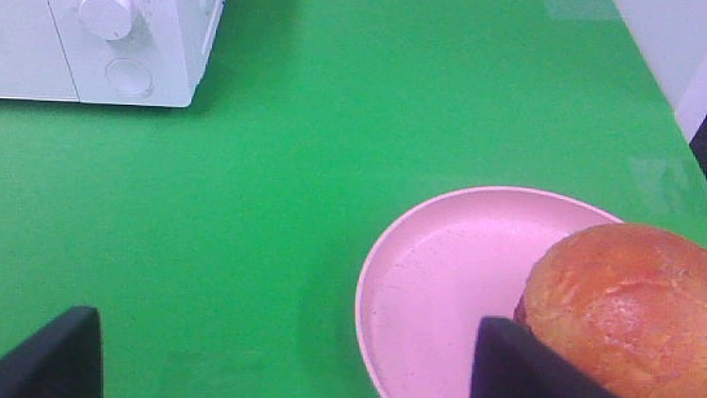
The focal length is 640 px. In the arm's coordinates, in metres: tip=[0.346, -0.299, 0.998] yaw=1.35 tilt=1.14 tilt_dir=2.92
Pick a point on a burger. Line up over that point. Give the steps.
Burger: at (628, 313)
Going straight down, the gripper lands: below the picture
Error right in the picture ~ 0.154 m
Error up in the picture ~ 0.101 m
Picture right, in the arm's axes = (cos(yaw), sin(yaw)) = (cos(1.35), sin(1.35)) = (0.219, 0.976)
Picture up, in the arm's axes = (-sin(yaw), cos(yaw)) = (-0.976, 0.219)
Move = error right * picture right + error up * picture up = 0.154 * (0.219, 0.976) + 0.101 * (-0.976, 0.219) = (-0.065, 0.172) m
Goal = tip + move = (0.346, -0.299) + (-0.065, 0.172) = (0.281, -0.127) m
Distance to move = sqrt((-0.065)**2 + 0.172**2) = 0.184 m
Lined up before moving (within 0.02 m)? 0.184 >= 0.02, so no
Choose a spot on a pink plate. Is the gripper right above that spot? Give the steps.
Pink plate: at (436, 315)
Going straight down, the gripper lands: below the picture
Error right in the picture ~ 0.094 m
Error up in the picture ~ 0.162 m
Picture right, in the arm's axes = (cos(yaw), sin(yaw)) = (cos(1.35), sin(1.35)) = (0.219, 0.976)
Picture up, in the arm's axes = (-sin(yaw), cos(yaw)) = (-0.976, 0.219)
Move = error right * picture right + error up * picture up = 0.094 * (0.219, 0.976) + 0.162 * (-0.976, 0.219) = (-0.138, 0.127) m
Goal = tip + move = (0.346, -0.299) + (-0.138, 0.127) = (0.208, -0.172) m
Distance to move = sqrt((-0.138)**2 + 0.127**2) = 0.188 m
Lined up (within 0.02 m)? 0.188 >= 0.02, so no
